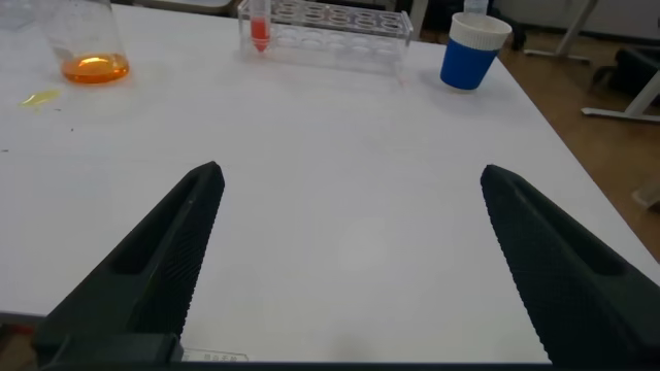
Measured from the camera, point (x=278, y=58) is 518 millimeters away.
The distance of point (x=523, y=64) from point (x=129, y=23) is about 2772 millimeters.
The distance separating point (x=128, y=57) and point (x=590, y=197) is roughly 609 millimeters.
Of point (x=590, y=197) and point (x=128, y=57), the camera is farther from point (x=128, y=57).
Relative to the camera, point (x=591, y=106) sits at a depth of 2141 millimeters.
The z-distance from the camera to point (x=523, y=64) is 2530 millimeters.
The real-world distance between point (x=526, y=39) and point (x=278, y=58) is approximately 3280 millimeters.
